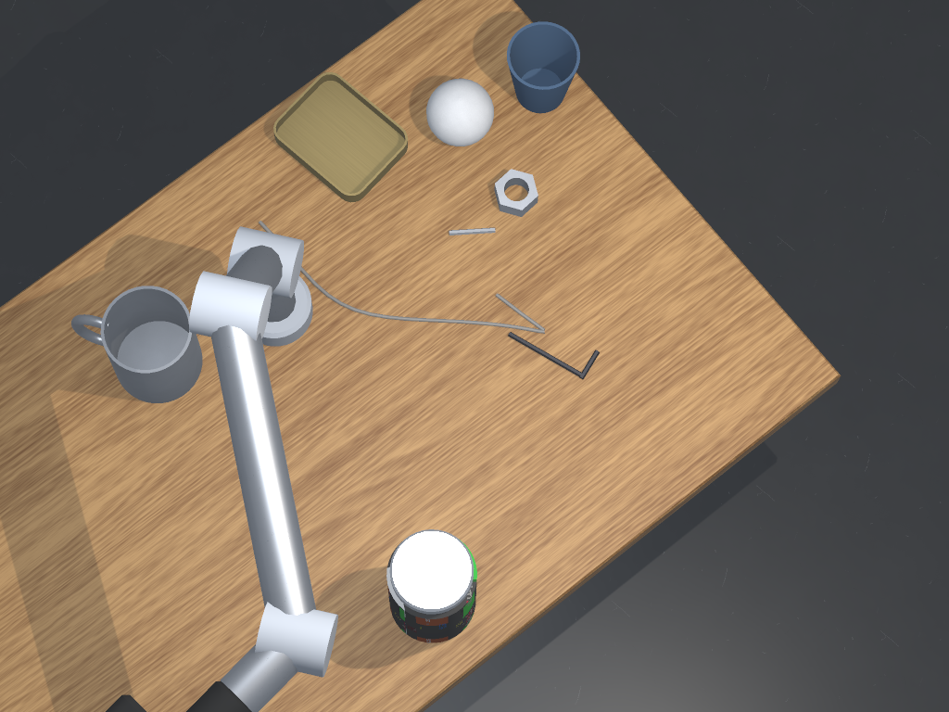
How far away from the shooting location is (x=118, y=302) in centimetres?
243.4

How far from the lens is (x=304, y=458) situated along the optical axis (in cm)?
249.5

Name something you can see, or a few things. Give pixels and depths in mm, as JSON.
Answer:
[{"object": "cup", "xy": [542, 65], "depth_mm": 2602}, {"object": "hex key", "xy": [556, 360], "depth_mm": 2520}]

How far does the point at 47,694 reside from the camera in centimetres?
242.8

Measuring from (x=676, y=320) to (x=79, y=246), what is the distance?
1.034 meters

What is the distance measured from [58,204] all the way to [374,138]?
2.764 ft

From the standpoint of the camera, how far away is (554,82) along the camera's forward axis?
260.3 cm

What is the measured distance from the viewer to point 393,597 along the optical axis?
2.330m

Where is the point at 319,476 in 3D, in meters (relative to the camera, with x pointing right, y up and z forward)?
(-0.149, -0.115, 2.490)

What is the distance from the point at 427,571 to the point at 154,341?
15.57 inches

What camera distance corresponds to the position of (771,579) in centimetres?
318.0

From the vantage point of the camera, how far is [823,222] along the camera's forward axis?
3312 mm

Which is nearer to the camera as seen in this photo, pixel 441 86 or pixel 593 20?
pixel 441 86

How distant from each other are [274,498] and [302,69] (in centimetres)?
127.1

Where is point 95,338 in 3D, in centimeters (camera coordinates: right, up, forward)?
(-36.3, 1.6, 249.4)

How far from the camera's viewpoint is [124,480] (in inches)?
97.90

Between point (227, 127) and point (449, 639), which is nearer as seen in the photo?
point (449, 639)

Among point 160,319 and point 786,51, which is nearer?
point 160,319
